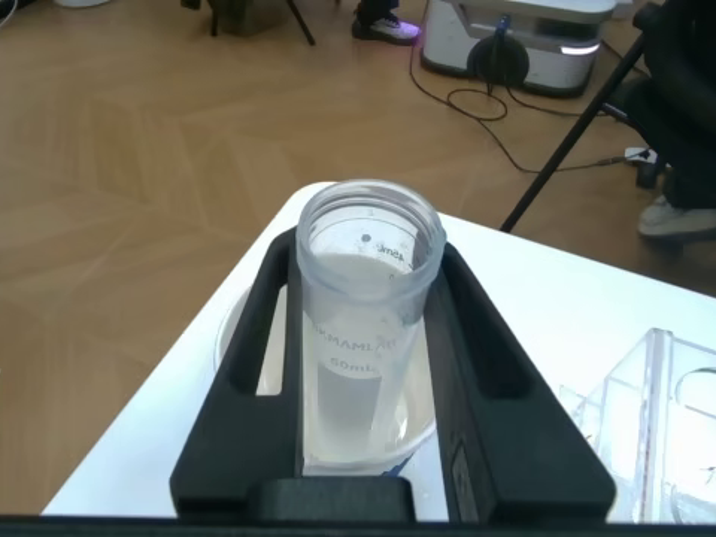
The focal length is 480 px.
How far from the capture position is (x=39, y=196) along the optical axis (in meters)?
1.346

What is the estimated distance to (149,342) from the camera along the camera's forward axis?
1.060 meters

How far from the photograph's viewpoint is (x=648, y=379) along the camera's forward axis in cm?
16.7

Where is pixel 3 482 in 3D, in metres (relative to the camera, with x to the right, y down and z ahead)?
(-0.681, 0.413, 0.865)

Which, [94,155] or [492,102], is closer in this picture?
[94,155]

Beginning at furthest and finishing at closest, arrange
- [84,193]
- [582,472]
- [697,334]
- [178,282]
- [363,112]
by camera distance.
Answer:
[363,112] → [84,193] → [178,282] → [697,334] → [582,472]

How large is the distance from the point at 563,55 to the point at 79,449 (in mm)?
1736

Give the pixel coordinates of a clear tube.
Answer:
[364, 343]

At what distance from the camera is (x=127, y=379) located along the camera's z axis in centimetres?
100.4

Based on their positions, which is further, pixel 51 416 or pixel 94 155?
pixel 94 155

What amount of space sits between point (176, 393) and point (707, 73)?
903mm

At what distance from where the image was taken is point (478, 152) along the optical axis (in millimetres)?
1488

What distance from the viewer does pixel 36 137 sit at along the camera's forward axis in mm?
1522

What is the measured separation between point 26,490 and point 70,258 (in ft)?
1.895

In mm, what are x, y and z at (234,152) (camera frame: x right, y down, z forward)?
(-386, -362, 1480)

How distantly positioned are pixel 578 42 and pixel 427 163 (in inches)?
25.32

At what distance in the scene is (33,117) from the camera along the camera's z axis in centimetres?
159.5

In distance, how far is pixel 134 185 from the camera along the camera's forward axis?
1.381 meters
